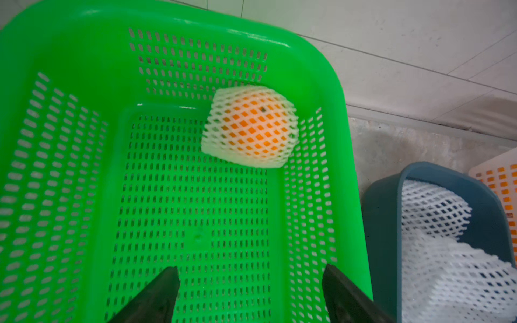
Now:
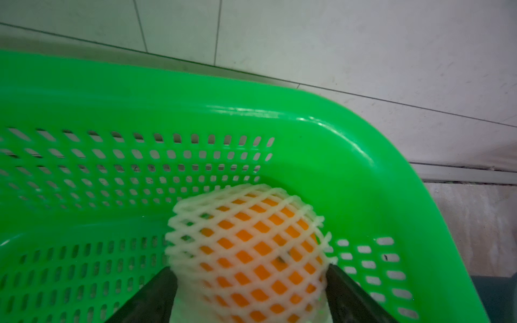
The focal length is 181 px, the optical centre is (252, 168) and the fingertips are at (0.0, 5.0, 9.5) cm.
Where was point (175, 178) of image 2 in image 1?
[217, 79]
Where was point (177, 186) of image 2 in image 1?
[217, 86]
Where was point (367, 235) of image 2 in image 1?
[312, 111]
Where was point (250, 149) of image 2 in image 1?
[255, 60]
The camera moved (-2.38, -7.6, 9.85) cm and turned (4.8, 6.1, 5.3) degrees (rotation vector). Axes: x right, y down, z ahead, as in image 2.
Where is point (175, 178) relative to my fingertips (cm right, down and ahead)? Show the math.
Match in image 1: (217, 79)
Lens distortion: small, but non-square pixels can throw off triangulation
Depth by eye ≈ 10.7 cm
Right of the camera = (x - centre x) * depth / focal length = (175 - 252) * 10.7 / 181 = -4.6 cm
Down from the camera = (y - centre y) * depth / focal length = (178 - 168) * 10.7 / 181 = 0.6 cm
From the fingertips = (right, down, depth) - fingertips = (-4.6, 0.6, 10.7) - (0.0, 5.0, 9.5) = (-4.6, -4.4, 1.2) cm
Would closing now pinch that exact spot? no
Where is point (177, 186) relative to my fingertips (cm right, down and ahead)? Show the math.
Match in image 1: (217, 86)
Lens distortion: small, but non-square pixels can throw off triangulation
Depth by eye ≈ 11.0 cm
Right of the camera = (x - centre x) * depth / focal length = (177 - 252) * 11.0 / 181 = -4.6 cm
Down from the camera = (y - centre y) * depth / focal length = (186 - 168) * 11.0 / 181 = 1.1 cm
From the fingertips = (right, down, depth) - fingertips = (-4.6, 1.1, 11.0) - (0.0, 5.0, 9.5) = (-4.6, -3.9, 1.5) cm
Would closing now pinch that exact spot? no
